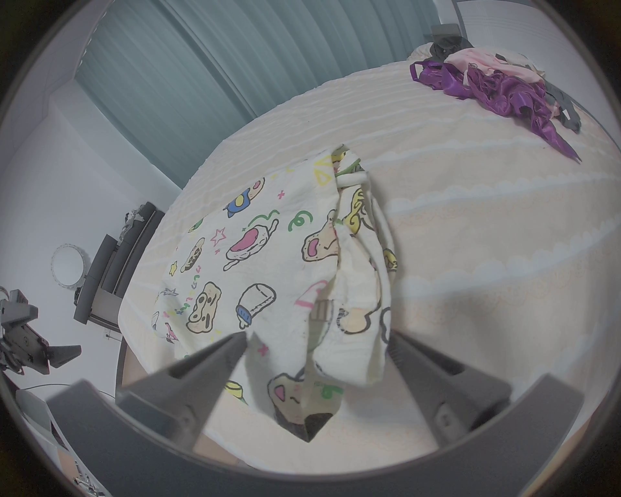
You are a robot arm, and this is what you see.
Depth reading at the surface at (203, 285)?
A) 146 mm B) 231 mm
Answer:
A) 146 mm
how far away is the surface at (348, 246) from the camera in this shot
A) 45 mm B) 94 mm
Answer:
B) 94 mm
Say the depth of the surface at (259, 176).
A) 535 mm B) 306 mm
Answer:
B) 306 mm
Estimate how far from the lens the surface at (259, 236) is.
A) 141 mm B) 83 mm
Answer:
A) 141 mm
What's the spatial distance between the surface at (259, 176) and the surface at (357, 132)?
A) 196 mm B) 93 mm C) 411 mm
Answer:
A) 196 mm
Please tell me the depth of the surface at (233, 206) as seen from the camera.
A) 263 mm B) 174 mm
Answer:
B) 174 mm
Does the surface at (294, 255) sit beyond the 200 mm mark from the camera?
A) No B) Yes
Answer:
A) No
